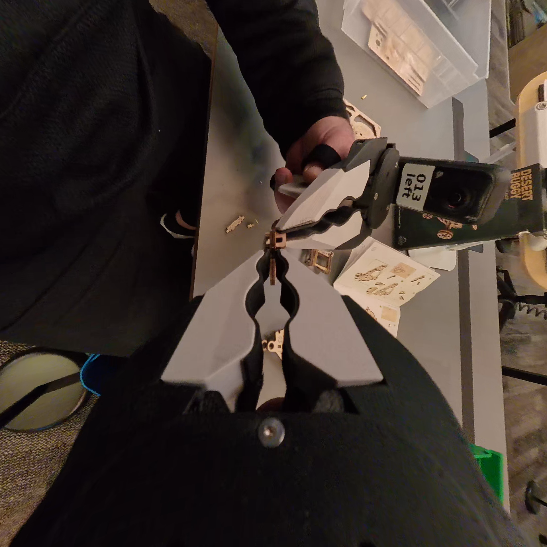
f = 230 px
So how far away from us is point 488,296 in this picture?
57.8 cm

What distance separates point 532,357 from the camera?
221.9 cm

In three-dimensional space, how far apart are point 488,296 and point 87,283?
81.8 cm

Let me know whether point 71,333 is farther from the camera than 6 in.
yes

